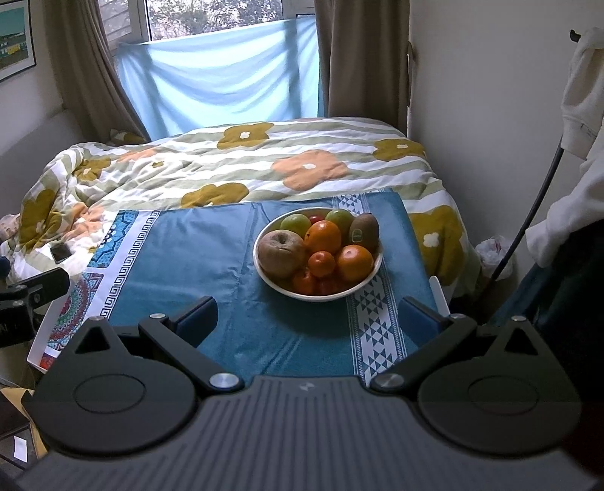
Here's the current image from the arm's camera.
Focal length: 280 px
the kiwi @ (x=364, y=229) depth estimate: 0.42 meters
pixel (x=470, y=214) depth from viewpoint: 1.01 meters
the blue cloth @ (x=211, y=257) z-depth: 0.47 meters
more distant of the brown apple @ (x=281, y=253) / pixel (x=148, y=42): Pixel (x=148, y=42)
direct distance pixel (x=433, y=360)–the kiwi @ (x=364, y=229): 0.36 meters
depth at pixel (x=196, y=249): 0.49 meters
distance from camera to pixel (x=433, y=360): 0.06 meters
